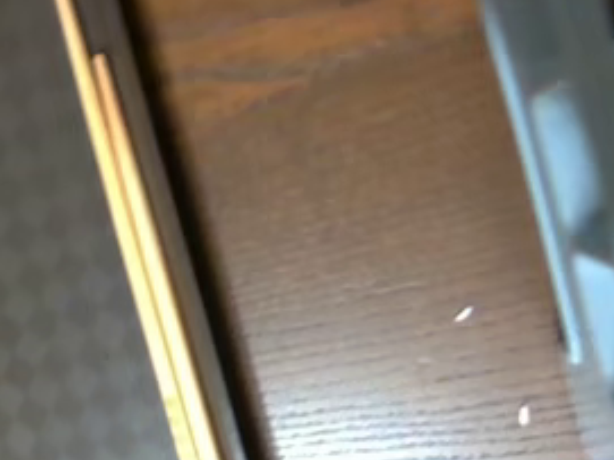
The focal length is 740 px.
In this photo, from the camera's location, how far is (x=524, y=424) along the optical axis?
0.255m

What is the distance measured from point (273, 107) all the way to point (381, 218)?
0.053 meters

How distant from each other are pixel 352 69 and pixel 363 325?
0.087 m

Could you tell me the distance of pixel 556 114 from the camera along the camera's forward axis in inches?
7.27

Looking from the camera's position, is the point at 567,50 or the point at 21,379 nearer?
the point at 567,50

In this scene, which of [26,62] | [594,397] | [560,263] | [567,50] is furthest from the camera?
[26,62]

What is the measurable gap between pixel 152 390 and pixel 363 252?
0.094 meters

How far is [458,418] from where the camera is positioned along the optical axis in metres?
0.258

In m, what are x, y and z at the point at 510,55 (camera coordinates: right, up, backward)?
(0.051, 0.044, -0.200)

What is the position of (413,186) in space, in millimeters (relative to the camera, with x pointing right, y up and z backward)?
(34, 14, -255)

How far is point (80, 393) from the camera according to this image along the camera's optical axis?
0.276 metres

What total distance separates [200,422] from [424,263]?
0.098 m

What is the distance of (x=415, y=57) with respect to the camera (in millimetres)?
251

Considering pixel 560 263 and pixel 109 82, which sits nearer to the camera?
pixel 560 263

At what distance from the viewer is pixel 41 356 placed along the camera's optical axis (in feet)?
0.913

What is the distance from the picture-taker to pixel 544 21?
17.4 cm

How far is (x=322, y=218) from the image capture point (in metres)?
0.260

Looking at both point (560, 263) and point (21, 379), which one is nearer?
point (560, 263)

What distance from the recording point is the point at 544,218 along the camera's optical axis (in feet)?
0.693

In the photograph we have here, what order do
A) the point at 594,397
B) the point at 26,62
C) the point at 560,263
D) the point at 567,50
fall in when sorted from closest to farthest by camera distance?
the point at 567,50
the point at 560,263
the point at 594,397
the point at 26,62

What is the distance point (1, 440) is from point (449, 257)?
0.628 feet

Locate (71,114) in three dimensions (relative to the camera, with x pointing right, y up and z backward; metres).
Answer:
(-0.088, 0.043, -0.269)

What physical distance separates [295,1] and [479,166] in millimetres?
82
